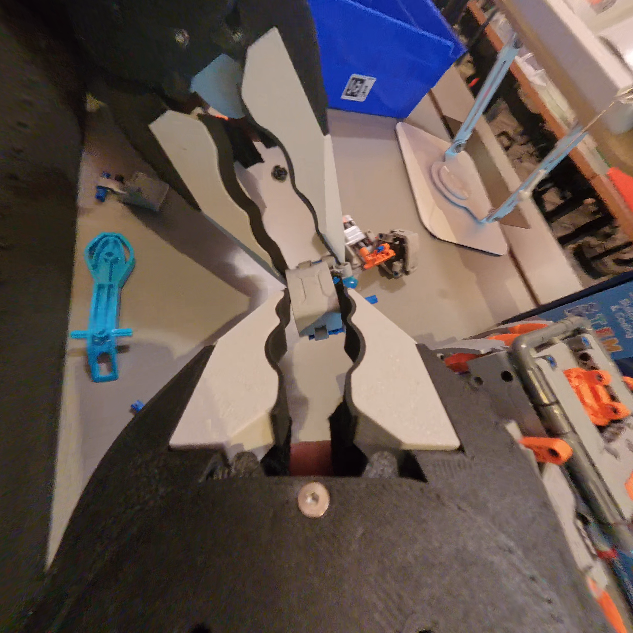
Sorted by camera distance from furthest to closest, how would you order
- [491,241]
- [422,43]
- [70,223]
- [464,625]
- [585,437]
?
[491,241]
[422,43]
[70,223]
[585,437]
[464,625]

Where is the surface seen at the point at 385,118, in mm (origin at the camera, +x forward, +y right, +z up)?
(411, 106, 307)

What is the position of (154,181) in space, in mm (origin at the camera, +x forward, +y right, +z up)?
(211, -129, 108)

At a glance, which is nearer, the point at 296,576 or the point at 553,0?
the point at 296,576

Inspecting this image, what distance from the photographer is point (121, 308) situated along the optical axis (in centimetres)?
17.1

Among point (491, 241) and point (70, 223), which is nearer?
point (70, 223)

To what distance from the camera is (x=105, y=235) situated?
177 mm

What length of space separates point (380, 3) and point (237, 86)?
1.646 ft

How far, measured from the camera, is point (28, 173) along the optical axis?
162 millimetres

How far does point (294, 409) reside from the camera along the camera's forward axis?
191mm

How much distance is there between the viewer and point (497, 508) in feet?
0.170

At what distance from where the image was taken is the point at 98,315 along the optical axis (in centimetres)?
15.7

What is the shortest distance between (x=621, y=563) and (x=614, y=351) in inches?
7.51

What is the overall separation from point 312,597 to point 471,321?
0.325 metres

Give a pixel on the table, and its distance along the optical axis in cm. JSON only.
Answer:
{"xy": [192, 308], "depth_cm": 18.9}

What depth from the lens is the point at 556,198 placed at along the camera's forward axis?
7.410ft

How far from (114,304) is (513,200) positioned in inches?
17.59

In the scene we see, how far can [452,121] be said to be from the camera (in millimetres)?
514
